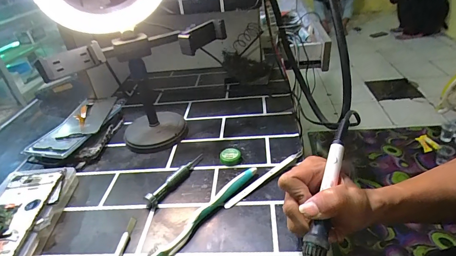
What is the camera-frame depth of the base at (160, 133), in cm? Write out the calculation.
Edges: (124, 140), (186, 123)
True span across the view ~ 11.2 cm
Apparent span = sqrt((186 - 124)**2 + (140 - 123)**2) = 64 px
Focal length ~ 300 px
Depth = focal length * true span / apparent span = 300 * 11.2 / 64 = 52.5 cm
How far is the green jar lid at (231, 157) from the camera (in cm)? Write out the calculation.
Edges: (219, 156), (241, 156)
True span across the view ~ 3.2 cm
Apparent span = 241 - 219 = 22 px
Depth = focal length * true span / apparent span = 300 * 3.2 / 22 = 43.6 cm
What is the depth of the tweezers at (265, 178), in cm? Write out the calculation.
Edges: (224, 208), (302, 150)
True span across the view ~ 13.0 cm
Apparent span = sqrt((302 - 224)**2 + (208 - 150)**2) = 97 px
Depth = focal length * true span / apparent span = 300 * 13.0 / 97 = 40.2 cm
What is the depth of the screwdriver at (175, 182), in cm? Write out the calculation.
Edges: (146, 206), (202, 153)
True span across the view ~ 10.7 cm
Apparent span = sqrt((202 - 146)**2 + (206 - 153)**2) = 77 px
Depth = focal length * true span / apparent span = 300 * 10.7 / 77 = 41.7 cm
